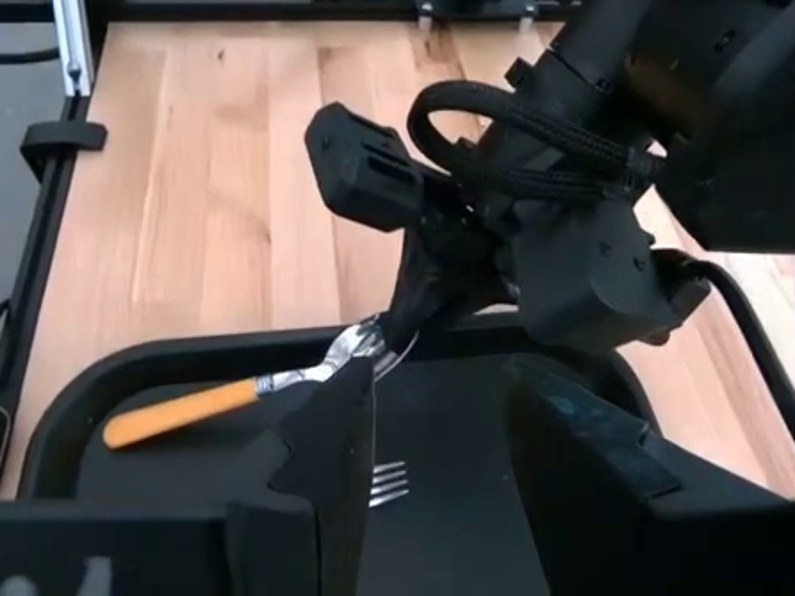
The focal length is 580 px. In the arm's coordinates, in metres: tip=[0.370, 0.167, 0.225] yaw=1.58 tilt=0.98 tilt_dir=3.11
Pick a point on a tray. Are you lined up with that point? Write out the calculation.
Tray: pixel (450, 545)
Spot straight below the gripper: (384, 574)
Error right in the image ≈ 0.036 m
Error up in the image ≈ 0.016 m
Image right, in the arm's axes = (cos(yaw), sin(yaw)) = (cos(1.58), sin(1.58)) = (-0.009, 1.000)
Image up, in the arm's axes = (-sin(yaw), cos(yaw)) = (-1.000, -0.009)
Move = error right × image right + error up × image up = 0.036 × (-0.009, 1.000) + 0.016 × (-1.000, -0.009) = (-0.016, 0.036) m
New position = tip + move = (0.370, 0.167) + (-0.016, 0.036) = (0.354, 0.203) m
Distance to move = √((-0.016)² + 0.036²) = 0.039 m
Lined up (within 0.02 m)? 0.039 ≥ 0.02, so no
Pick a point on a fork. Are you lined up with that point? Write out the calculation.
Fork: pixel (389, 473)
Spot straight below the gripper: (384, 574)
Error right in the image ≈ 0.002 m
Error up in the image ≈ 0.054 m
Image right, in the arm's axes = (cos(yaw), sin(yaw)) = (cos(1.58), sin(1.58)) = (-0.009, 1.000)
Image up, in the arm's axes = (-sin(yaw), cos(yaw)) = (-1.000, -0.009)
Move = error right × image right + error up × image up = 0.002 × (-0.009, 1.000) + 0.054 × (-1.000, -0.009) = (-0.054, 0.002) m
New position = tip + move = (0.370, 0.167) + (-0.054, 0.002) = (0.316, 0.169) m
Distance to move = √((-0.054)² + 0.002²) = 0.054 m
Lined up (within 0.02 m)? 0.054 ≥ 0.02, so no
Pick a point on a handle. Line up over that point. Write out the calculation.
Handle: pixel (143, 423)
Spot straight below the gripper: (384, 574)
Error right in the image ≈ -0.138 m
Error up in the image ≈ 0.072 m
Image right, in the arm's axes = (cos(yaw), sin(yaw)) = (cos(1.58), sin(1.58)) = (-0.009, 1.000)
Image up, in the arm's axes = (-sin(yaw), cos(yaw)) = (-1.000, -0.009)
Move = error right × image right + error up × image up = -0.138 × (-0.009, 1.000) + 0.072 × (-1.000, -0.009) = (-0.071, -0.139) m
New position = tip + move = (0.370, 0.167) + (-0.071, -0.139) = (0.299, 0.028) m
Distance to move = √((-0.071)² + (-0.139)²) = 0.156 m
Lined up to begin with (within 0.02 m)? 0.156 ≥ 0.02, so no
